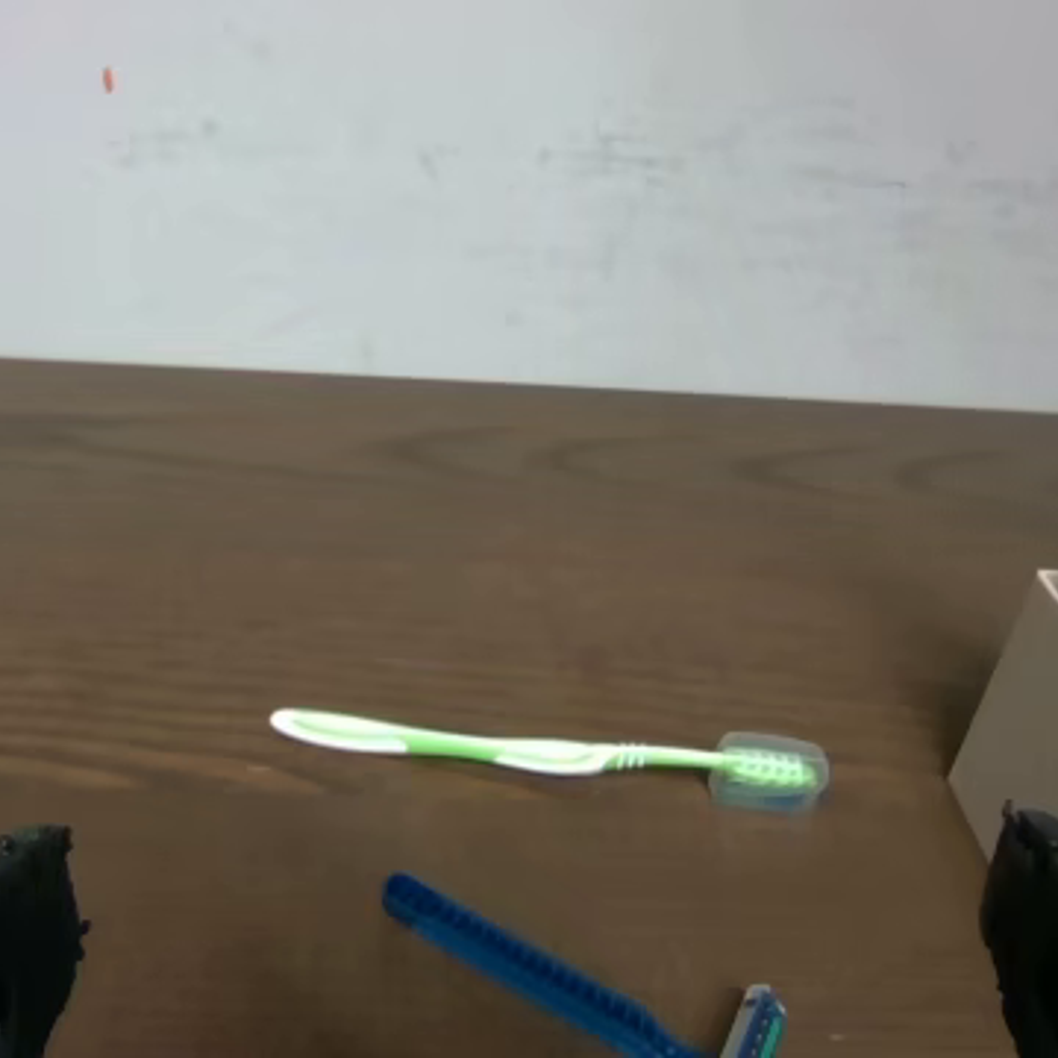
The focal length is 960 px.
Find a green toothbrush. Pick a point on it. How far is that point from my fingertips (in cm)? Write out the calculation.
Where the fingertips would meet: at (503, 869), depth ≈ 9.5 cm
Green toothbrush: at (771, 774), depth ≈ 31.4 cm
Forward = object depth - fingertip depth = 31.4 - 9.5 = 21.9 cm
Right of the fingertips ≈ 8.6 cm
Down from the fingertips ≈ 4.6 cm
Distance = √(forward² + right² + down²) = √(21.9² + 8.6² + 4.6²) = 24.0 cm
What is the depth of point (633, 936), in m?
0.28
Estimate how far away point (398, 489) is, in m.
0.50
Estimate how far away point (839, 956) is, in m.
0.28
